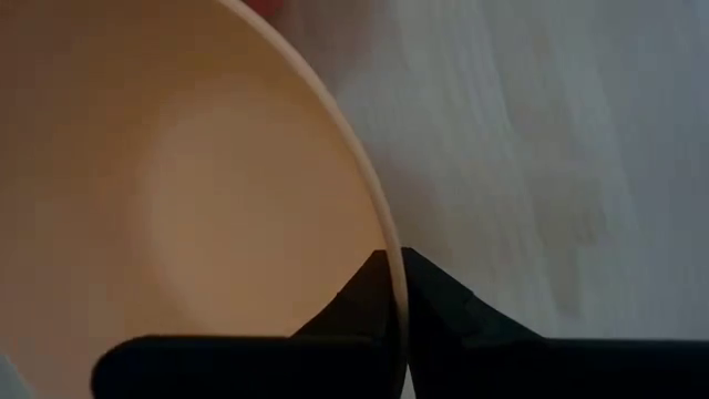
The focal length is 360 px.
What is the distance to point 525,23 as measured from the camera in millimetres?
164

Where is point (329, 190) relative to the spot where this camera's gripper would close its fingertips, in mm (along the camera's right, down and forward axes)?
(-20, -23, 14)

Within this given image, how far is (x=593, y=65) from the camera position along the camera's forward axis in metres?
0.159

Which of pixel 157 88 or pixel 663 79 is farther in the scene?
pixel 663 79

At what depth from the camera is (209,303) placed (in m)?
0.146

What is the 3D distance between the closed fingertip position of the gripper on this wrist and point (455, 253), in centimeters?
7.0

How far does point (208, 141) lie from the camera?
0.137 meters

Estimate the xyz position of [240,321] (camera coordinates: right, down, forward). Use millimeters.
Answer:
(-46, 48, 143)

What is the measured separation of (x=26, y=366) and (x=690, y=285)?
260 millimetres

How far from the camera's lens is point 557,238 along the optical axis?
162 millimetres

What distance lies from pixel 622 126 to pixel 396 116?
3.92 inches

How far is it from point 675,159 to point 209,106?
193mm

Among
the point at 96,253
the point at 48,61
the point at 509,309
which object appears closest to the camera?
the point at 48,61

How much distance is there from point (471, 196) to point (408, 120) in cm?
4.7

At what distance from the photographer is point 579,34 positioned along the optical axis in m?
0.160

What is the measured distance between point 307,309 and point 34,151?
11.3 centimetres

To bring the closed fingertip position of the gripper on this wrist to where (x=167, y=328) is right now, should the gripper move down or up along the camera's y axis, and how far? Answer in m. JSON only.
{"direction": "down", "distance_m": 0.032}

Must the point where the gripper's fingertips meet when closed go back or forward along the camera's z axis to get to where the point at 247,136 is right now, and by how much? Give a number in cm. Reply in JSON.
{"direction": "forward", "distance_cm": 2.2}

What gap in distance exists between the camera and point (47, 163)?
0.429 ft

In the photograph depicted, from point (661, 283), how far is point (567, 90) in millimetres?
94

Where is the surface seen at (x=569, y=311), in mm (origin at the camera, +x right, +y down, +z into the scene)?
(96, 50, 161)

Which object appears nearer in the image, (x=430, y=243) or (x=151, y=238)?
(x=151, y=238)

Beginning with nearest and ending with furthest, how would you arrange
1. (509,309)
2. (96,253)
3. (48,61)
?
(48,61) < (96,253) < (509,309)

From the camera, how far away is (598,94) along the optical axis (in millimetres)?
159

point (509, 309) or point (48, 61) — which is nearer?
point (48, 61)

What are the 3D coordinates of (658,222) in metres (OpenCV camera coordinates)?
(0.131, 0.009, 0.156)

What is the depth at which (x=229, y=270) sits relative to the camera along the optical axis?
144 millimetres
